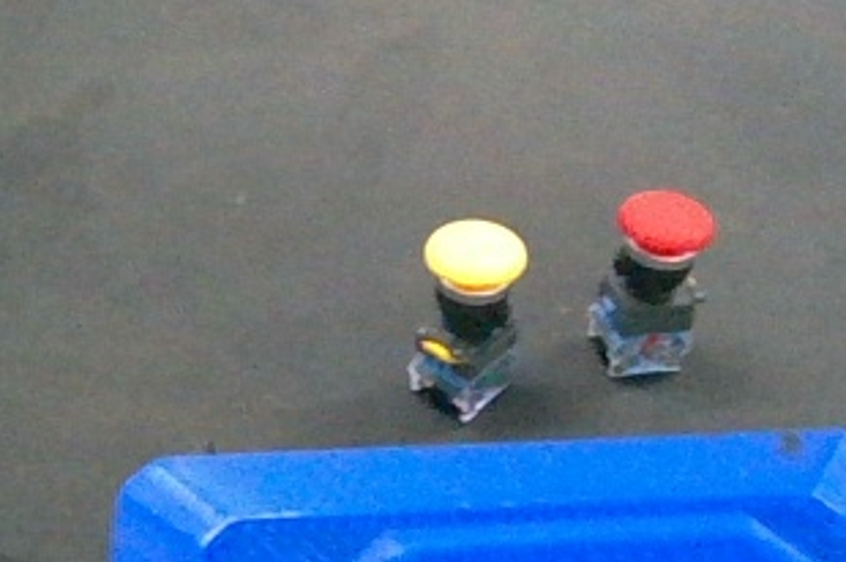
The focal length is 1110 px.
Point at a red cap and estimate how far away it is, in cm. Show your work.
Position in the image: (667, 227)
Endpoints: (623, 229), (716, 229)
Apparent size = 716 − 623 = 93 px
Real size ≈ 3.8 cm
Distance from the camera = focal length × real size ÷ apparent size = 1110 × 3.8 ÷ 93 = 45.4 cm
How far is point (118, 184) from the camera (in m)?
0.61
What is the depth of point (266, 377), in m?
0.48
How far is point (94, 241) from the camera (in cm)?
56.3
